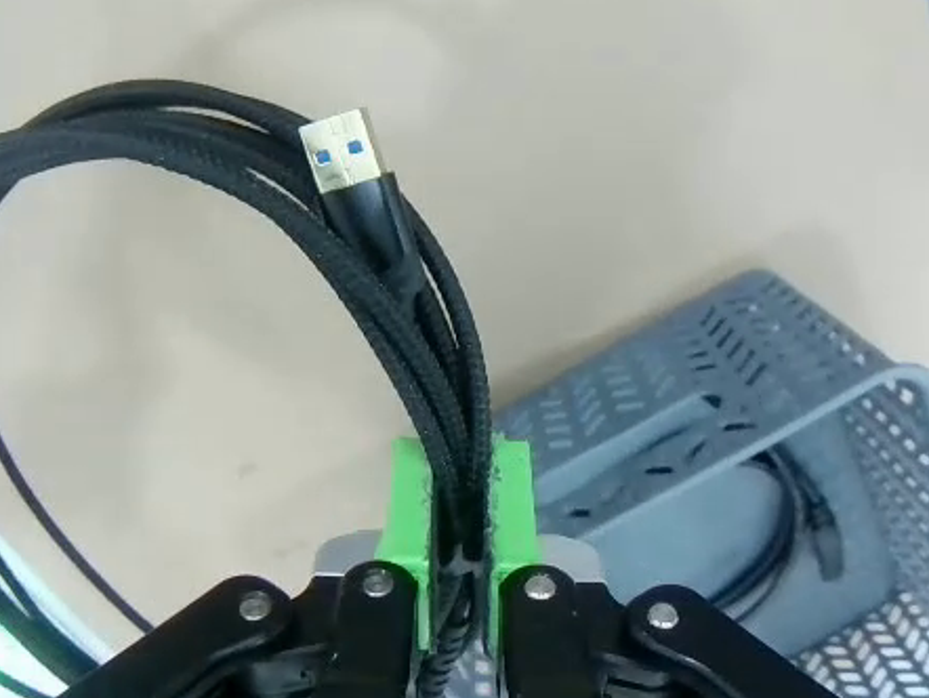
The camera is 32.2 cm above the table.
